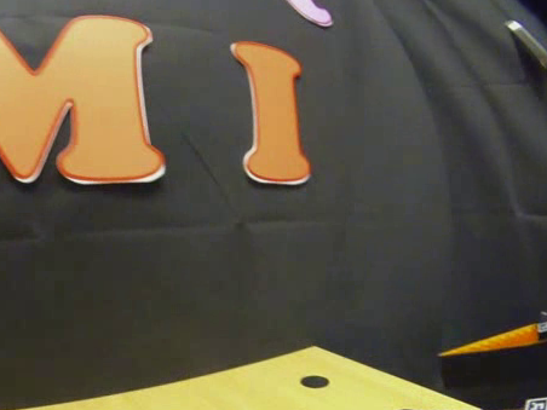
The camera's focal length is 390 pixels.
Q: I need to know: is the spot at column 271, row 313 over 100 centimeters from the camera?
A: No
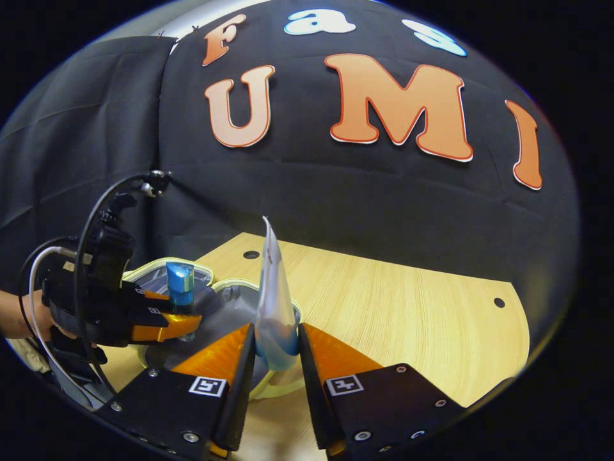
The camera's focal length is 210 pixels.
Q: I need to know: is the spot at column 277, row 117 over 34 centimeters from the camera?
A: Yes
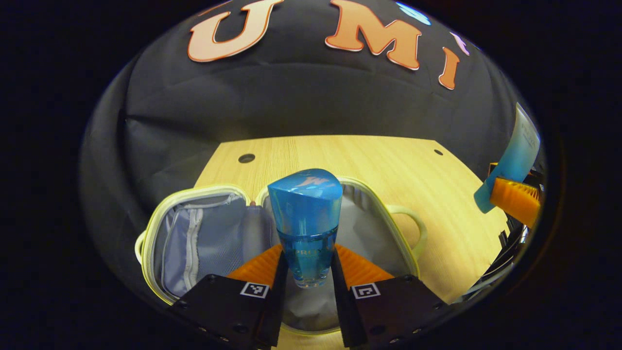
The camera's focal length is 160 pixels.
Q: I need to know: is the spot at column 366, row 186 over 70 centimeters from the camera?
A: No
